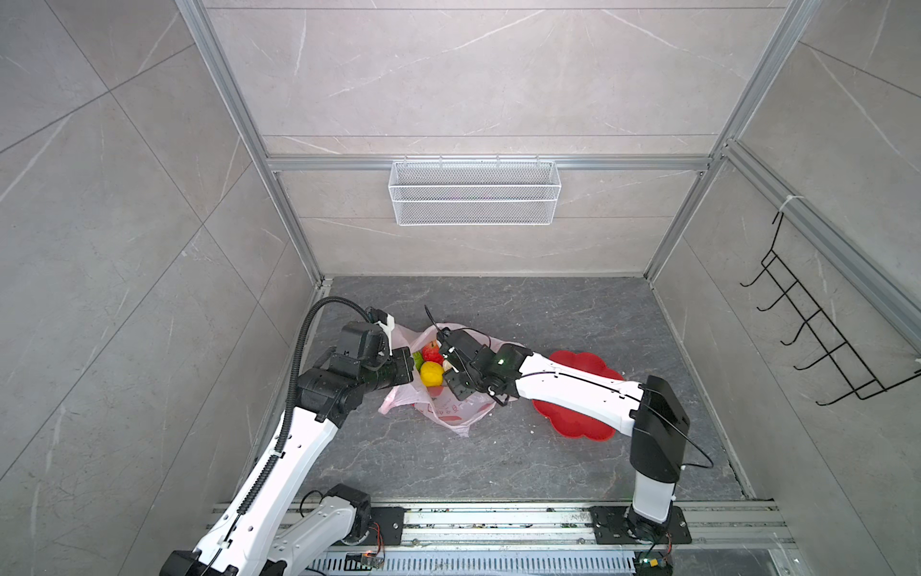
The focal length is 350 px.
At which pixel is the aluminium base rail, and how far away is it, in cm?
(381, 531), 74.3 cm
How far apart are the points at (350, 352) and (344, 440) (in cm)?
44.9
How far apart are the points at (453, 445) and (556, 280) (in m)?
0.662
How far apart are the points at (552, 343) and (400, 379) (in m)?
0.564
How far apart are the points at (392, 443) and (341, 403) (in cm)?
43.6
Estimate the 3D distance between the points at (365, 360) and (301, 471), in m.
0.170
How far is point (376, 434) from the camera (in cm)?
88.3
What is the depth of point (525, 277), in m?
1.239
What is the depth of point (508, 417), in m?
0.909
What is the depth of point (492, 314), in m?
1.129
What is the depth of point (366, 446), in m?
0.865
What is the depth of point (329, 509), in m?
0.607
